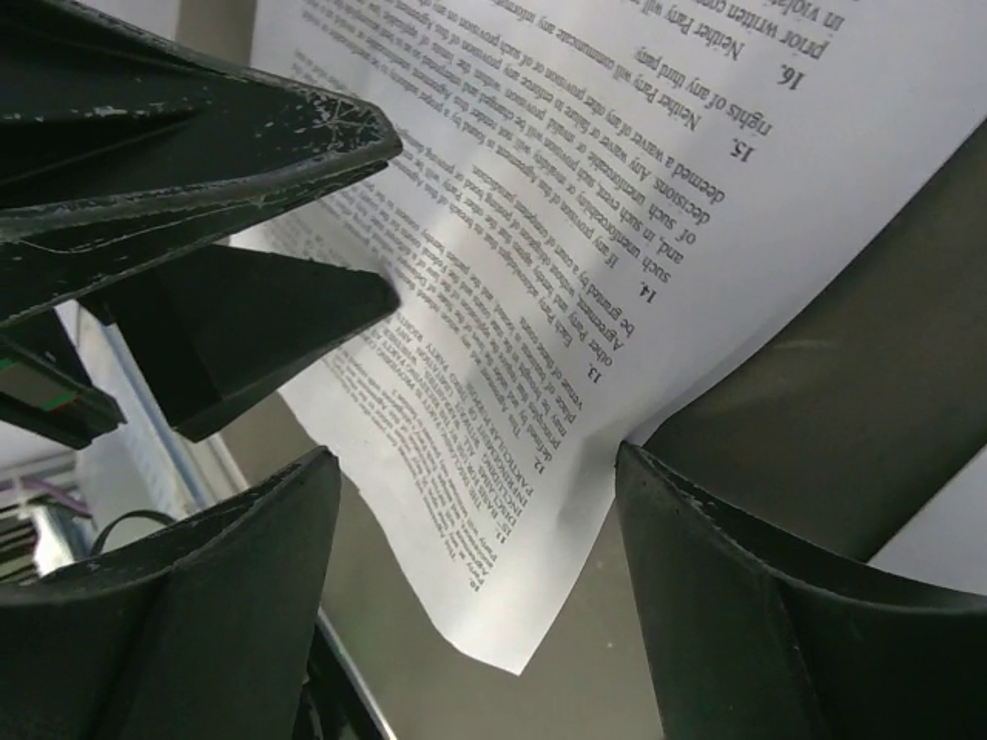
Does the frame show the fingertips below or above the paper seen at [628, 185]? In the frame, the fingertips are below the paper seen at [628, 185].
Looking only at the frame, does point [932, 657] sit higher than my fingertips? No.
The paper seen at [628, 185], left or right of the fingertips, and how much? Lining my fingers up with the paper seen at [628, 185] takes a sideways move of 3 cm right.
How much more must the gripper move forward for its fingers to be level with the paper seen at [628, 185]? In the pointing direction, the distance still to close between the jaws and the paper seen at [628, 185] is 3 cm.
